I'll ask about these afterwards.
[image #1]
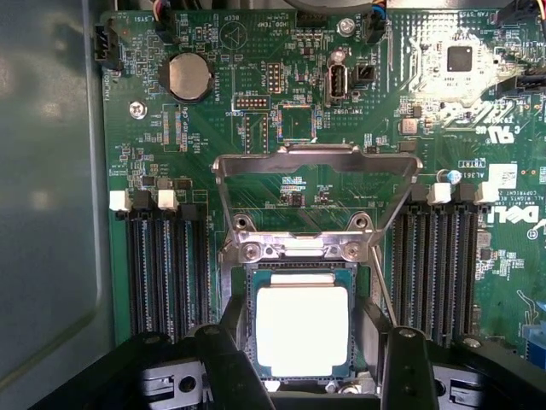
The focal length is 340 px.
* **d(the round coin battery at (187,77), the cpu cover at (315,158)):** 8.3 cm.
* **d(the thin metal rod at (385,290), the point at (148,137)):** 13.0 cm.
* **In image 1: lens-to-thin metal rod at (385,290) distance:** 15.5 cm.
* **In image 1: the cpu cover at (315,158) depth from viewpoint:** 9.5 cm.
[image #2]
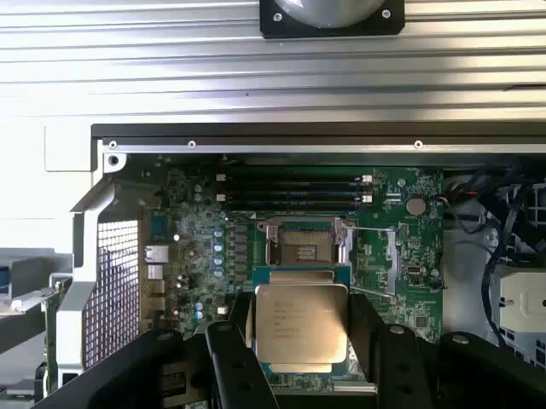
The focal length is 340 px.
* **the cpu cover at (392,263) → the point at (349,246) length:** 5.2 cm.
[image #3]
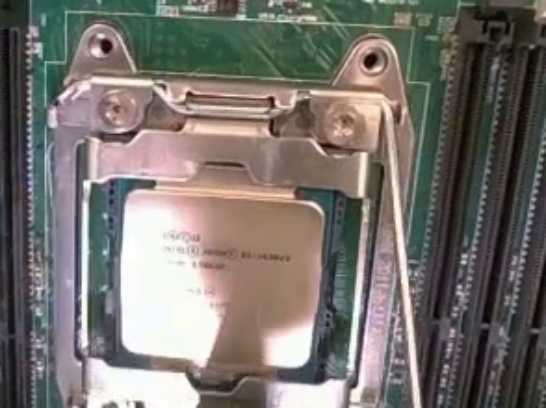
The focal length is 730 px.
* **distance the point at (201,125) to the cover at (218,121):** 0.3 cm.
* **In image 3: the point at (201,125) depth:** 14.9 cm.
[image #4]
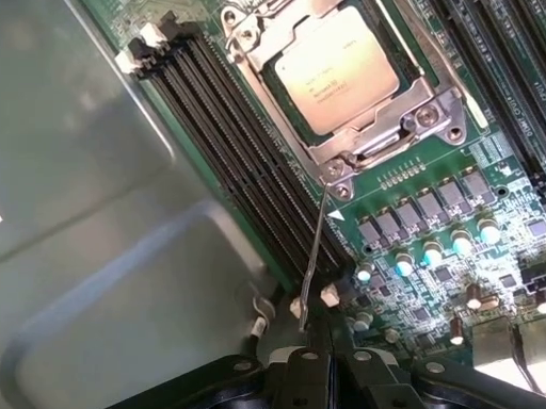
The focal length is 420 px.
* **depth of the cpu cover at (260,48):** 17.9 cm.
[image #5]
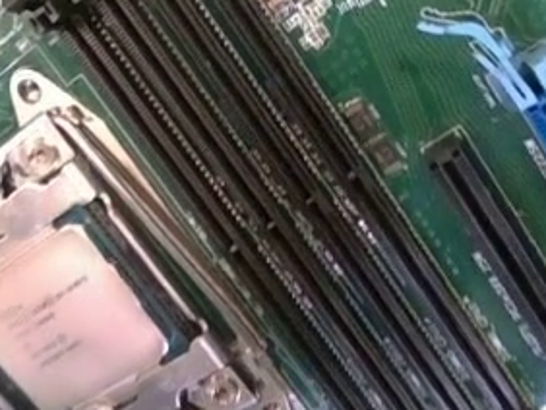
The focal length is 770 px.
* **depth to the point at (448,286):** 16.7 cm.
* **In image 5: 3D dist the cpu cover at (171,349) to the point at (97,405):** 2.6 cm.
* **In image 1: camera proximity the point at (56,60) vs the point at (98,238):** The point at (56,60).
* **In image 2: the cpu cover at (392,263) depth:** 34.9 cm.
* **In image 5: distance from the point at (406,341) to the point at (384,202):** 3.3 cm.
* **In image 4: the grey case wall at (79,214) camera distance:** 16.4 cm.
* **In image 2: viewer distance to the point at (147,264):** 33.3 cm.
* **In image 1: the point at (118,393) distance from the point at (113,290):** 8.7 cm.
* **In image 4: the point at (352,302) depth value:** 22.3 cm.
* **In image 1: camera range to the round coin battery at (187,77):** 14.6 cm.
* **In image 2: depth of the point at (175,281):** 35.5 cm.
